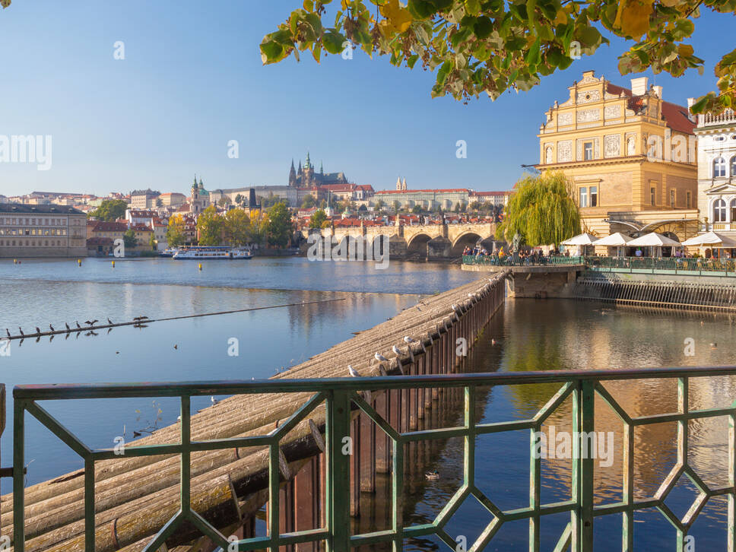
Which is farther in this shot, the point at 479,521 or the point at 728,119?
the point at 728,119

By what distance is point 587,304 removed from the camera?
4086 cm

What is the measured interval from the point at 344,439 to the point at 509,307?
128ft

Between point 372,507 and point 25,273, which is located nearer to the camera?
point 372,507

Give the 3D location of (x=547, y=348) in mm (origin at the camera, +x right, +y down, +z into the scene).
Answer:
(6744, 2748, 24608)

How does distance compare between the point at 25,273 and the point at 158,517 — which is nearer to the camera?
the point at 158,517

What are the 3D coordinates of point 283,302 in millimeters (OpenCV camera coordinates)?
(-5589, 1785, 42390)

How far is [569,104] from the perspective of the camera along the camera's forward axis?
54452 mm

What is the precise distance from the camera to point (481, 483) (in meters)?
10.2

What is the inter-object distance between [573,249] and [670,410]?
117 feet

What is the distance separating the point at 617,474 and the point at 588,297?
34.4 m

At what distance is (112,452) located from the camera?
2170 millimetres

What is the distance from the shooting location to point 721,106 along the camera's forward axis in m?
4.18

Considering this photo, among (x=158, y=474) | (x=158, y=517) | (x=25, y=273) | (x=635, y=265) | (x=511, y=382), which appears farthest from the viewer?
(x=25, y=273)

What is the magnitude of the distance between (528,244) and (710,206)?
12.3m

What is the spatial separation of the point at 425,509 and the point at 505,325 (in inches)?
919

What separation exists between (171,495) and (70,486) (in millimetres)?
2517

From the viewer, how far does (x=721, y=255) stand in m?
41.8

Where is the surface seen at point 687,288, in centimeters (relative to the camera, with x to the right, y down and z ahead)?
(1825, 73, 3758)

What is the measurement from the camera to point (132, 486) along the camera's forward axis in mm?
5625

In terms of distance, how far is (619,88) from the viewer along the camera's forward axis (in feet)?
177

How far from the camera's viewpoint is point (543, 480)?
10.1m

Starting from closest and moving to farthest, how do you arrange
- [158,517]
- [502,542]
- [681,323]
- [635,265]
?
[158,517], [502,542], [681,323], [635,265]
